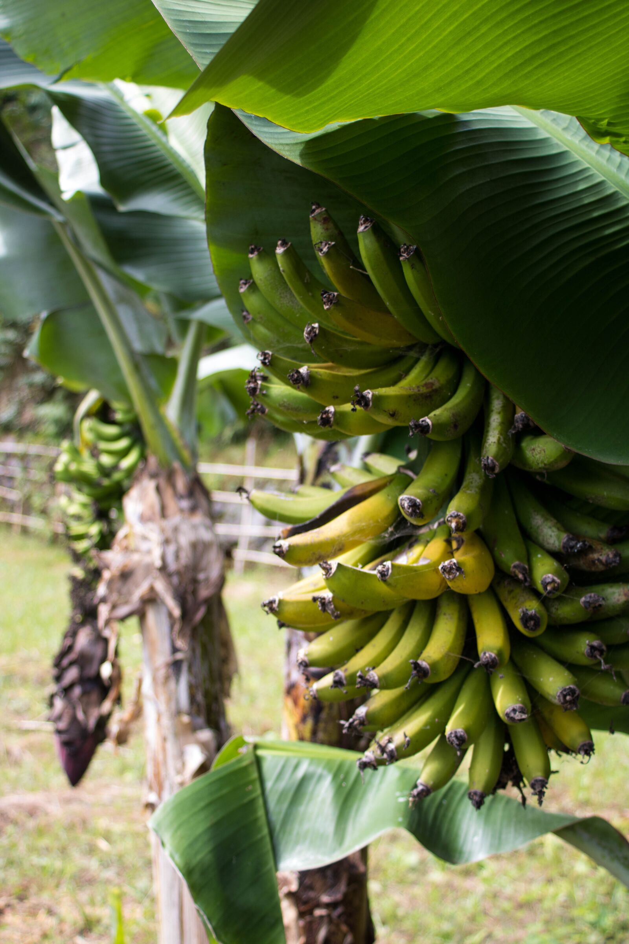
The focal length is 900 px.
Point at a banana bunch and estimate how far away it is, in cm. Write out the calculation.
Position in the image: (97, 477)
Edge pixels: (78, 554), (114, 411)
Size in pixels = sqrt((114 - 78)**2 + (554 - 411)**2) = 147 px
Actual size ~ 33.4 cm
Distance = focal length * actual size / size in pixels = 900 * 33.4 / 147 = 204.5 cm
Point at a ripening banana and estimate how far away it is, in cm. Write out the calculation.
Position in the image: (344, 529)
Edge pixels: (286, 561), (407, 480)
Size in pixels = sqrt((407 - 286)**2 + (561 - 480)**2) = 146 px
Actual size ~ 15.4 cm
Distance = focal length * actual size / size in pixels = 900 * 15.4 / 146 = 94.9 cm
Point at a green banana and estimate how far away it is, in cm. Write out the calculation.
Position in the image: (334, 376)
Edge pixels: (270, 372), (403, 376)
Size in pixels = sqrt((403 - 270)**2 + (376 - 372)**2) = 133 px
Actual size ~ 14.0 cm
Distance = focal length * actual size / size in pixels = 900 * 14.0 / 133 = 94.7 cm
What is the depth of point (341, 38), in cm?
76.2
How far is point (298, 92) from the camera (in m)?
0.789
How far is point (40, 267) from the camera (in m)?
1.712
